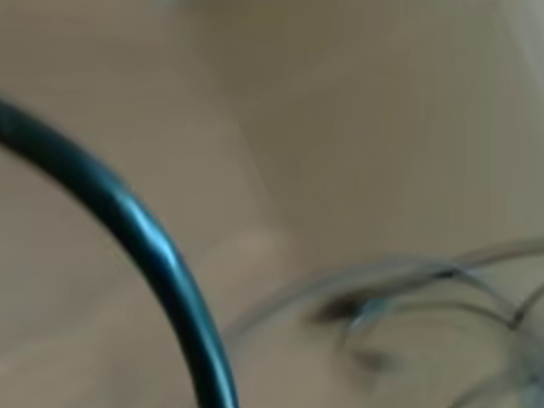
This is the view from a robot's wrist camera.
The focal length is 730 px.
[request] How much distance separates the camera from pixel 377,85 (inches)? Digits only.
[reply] 40.6
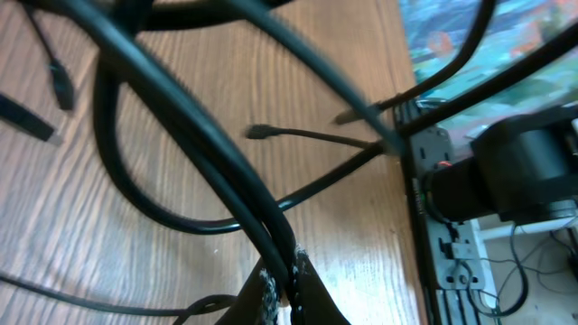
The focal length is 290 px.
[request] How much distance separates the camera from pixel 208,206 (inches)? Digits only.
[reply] 10.7
